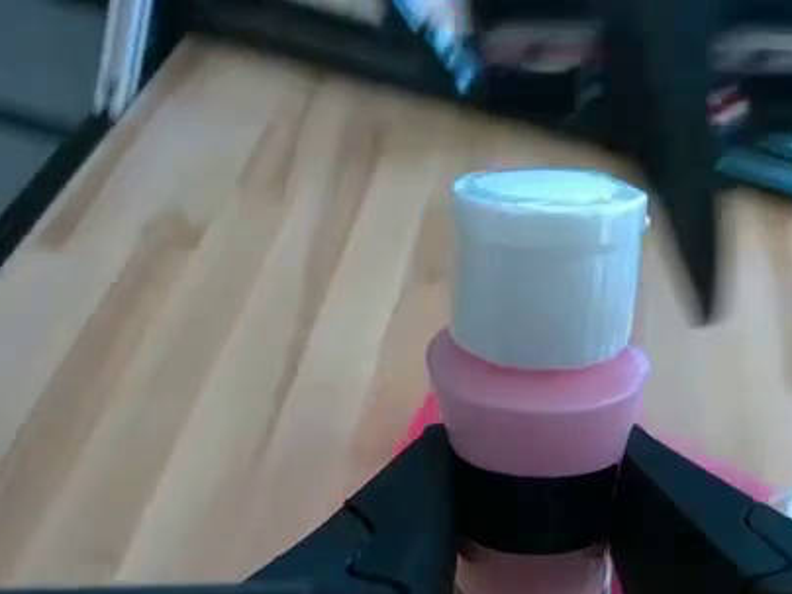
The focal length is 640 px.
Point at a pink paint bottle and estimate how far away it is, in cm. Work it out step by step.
Location: (538, 424)
Edge pixels: (449, 437), (626, 437)
Size in the image = 626 - 449 = 177 px
True size ~ 2.4 cm
Distance = focal length * true size / size in the image = 640 * 2.4 / 177 = 8.7 cm
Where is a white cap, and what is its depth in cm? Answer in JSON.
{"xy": [547, 265], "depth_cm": 7.9}
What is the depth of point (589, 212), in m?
0.077
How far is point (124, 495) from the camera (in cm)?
32.2
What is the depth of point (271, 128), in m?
0.490
